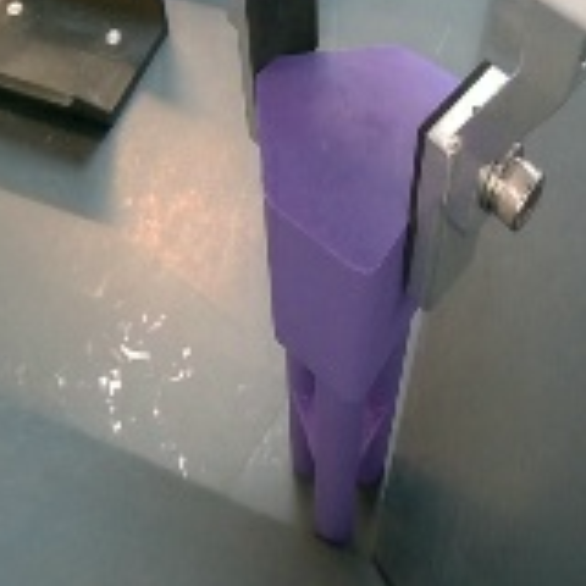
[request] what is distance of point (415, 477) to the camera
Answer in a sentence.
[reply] Point (415, 477) lies at roughly 22.7 cm from the camera.
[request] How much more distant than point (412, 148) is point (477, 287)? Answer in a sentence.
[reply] From the camera, point (477, 287) is more distant than point (412, 148) by 12.4 cm.
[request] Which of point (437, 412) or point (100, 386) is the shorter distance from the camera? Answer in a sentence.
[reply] Of point (437, 412) and point (100, 386), the camera is closer to point (437, 412).
